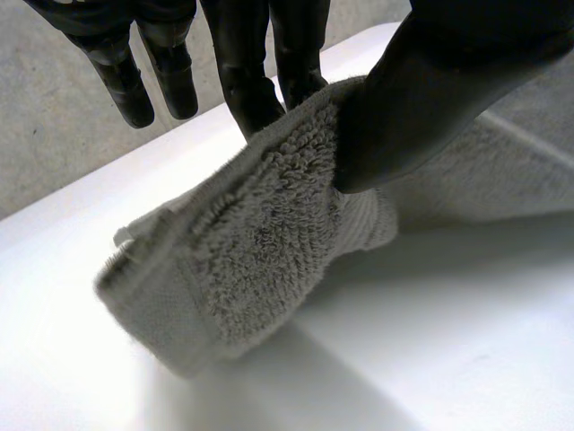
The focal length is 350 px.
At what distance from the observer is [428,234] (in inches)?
9.99

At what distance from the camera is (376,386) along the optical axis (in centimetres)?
18.2

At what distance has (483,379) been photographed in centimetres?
17.2

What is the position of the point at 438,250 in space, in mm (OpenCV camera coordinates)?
(103, 22, 241)

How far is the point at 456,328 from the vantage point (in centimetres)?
19.5

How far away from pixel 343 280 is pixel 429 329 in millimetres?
64

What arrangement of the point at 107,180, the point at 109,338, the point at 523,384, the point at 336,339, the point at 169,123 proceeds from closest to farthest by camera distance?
the point at 523,384, the point at 336,339, the point at 109,338, the point at 107,180, the point at 169,123

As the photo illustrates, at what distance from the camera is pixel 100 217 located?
1.512ft

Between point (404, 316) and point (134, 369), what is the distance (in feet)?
0.59

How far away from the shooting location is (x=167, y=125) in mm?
708

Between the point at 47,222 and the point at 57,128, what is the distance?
18.5 cm

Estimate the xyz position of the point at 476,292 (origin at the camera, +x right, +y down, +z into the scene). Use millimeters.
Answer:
(113, 44, 209)

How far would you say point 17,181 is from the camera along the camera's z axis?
582 mm

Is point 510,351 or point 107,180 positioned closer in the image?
point 510,351

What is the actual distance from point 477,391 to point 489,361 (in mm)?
18

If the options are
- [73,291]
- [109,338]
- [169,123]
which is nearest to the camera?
[109,338]

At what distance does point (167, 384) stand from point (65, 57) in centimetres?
58.7

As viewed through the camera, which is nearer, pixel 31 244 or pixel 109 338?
pixel 109 338

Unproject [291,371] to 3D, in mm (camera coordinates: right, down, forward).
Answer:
(2, 88, 201)

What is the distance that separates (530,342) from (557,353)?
0.037ft

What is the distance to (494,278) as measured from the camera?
213 mm

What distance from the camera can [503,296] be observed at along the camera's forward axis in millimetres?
203

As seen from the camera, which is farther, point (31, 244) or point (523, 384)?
point (31, 244)
